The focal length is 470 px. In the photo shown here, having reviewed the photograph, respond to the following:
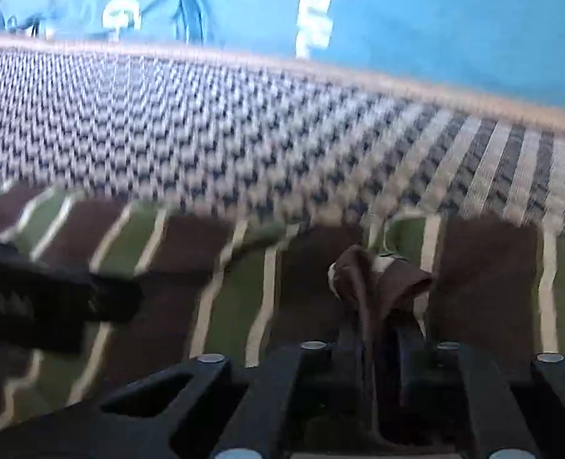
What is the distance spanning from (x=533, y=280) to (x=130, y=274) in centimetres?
18.8

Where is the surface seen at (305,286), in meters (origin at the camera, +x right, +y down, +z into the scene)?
(0.010, 0.025, 0.207)

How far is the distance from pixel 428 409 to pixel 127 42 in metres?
0.592

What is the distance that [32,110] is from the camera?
0.438 m

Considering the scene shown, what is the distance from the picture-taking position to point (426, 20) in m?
0.393

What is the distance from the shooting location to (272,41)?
474mm

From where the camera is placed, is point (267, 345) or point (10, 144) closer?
point (267, 345)

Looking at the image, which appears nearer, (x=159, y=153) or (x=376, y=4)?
(x=159, y=153)

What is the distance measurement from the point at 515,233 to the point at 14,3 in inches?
34.63

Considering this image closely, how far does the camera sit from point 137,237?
251mm

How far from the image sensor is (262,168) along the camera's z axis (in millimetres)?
314

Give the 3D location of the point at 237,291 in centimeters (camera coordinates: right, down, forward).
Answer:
(-2.1, 2.8, 21.4)

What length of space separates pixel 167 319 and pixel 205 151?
16.2 centimetres

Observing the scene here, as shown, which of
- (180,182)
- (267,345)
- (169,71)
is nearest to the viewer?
(267,345)

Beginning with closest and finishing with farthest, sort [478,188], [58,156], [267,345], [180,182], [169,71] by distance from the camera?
[267,345] < [478,188] < [180,182] < [58,156] < [169,71]

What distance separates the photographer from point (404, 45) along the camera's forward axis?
1.349ft

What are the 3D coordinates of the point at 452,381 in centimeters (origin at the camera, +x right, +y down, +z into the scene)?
(3.2, 3.0, 8.3)

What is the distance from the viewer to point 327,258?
21.1 cm

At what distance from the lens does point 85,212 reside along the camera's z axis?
0.275 meters

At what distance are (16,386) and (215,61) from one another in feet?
1.304

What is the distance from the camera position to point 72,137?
380mm

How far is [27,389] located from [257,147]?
226 millimetres
